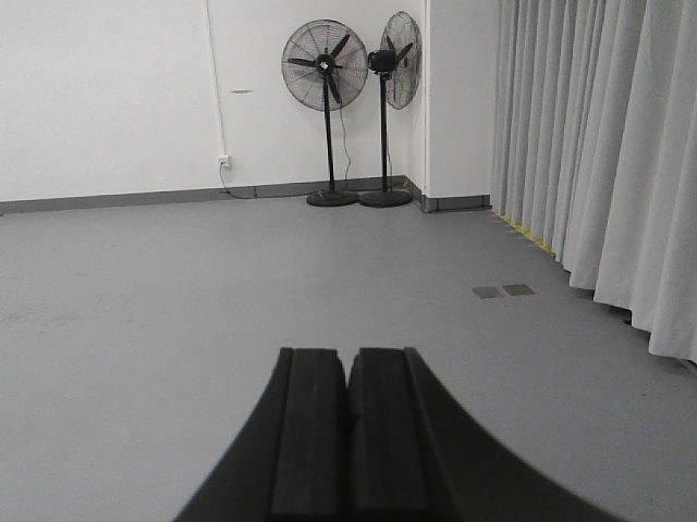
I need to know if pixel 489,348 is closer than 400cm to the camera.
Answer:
yes
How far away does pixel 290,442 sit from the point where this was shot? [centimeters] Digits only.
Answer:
9.1
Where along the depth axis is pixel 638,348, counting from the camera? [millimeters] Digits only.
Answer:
1863
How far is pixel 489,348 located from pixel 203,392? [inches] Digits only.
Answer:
39.0
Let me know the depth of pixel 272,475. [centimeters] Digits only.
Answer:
8.3
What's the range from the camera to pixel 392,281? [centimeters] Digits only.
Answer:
253.0
